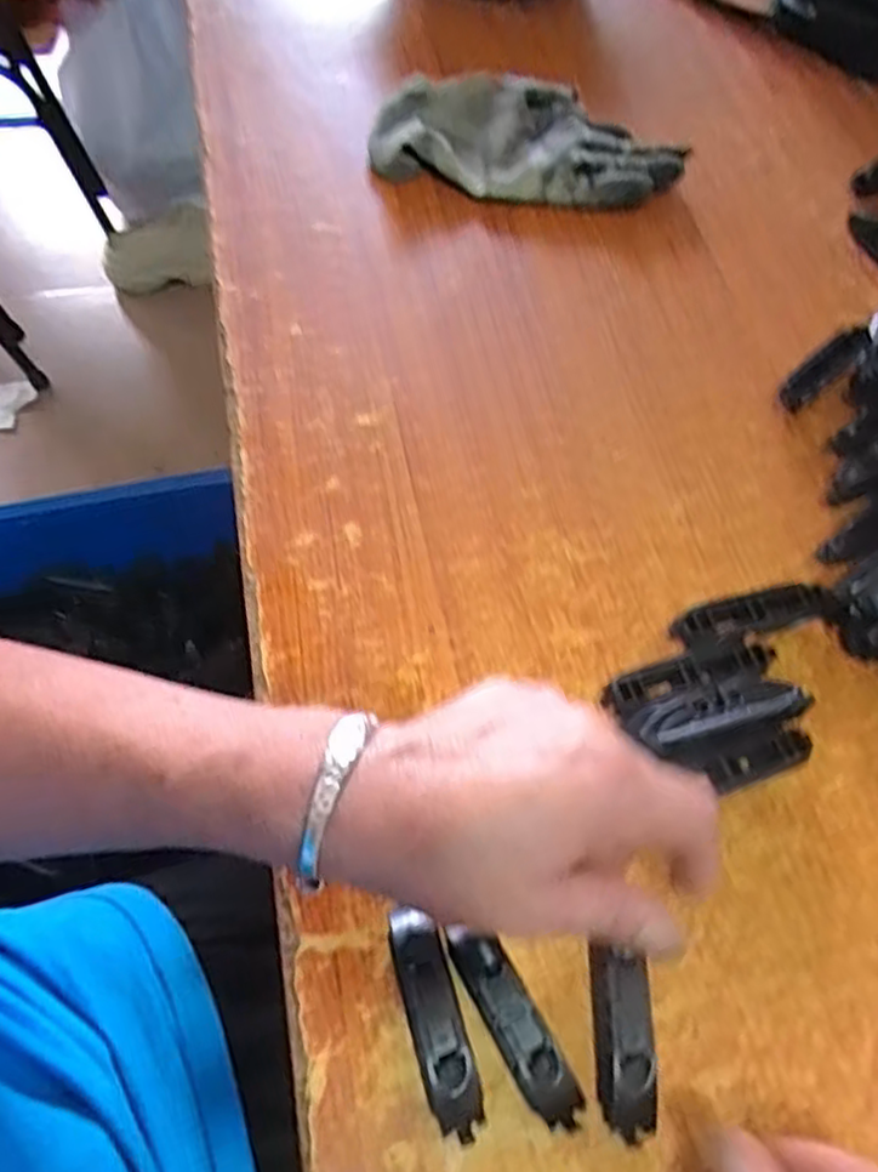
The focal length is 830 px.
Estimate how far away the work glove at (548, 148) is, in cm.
55.8
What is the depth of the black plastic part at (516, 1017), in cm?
29.7
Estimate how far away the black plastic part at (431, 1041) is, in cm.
29.8
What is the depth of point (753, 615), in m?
0.38
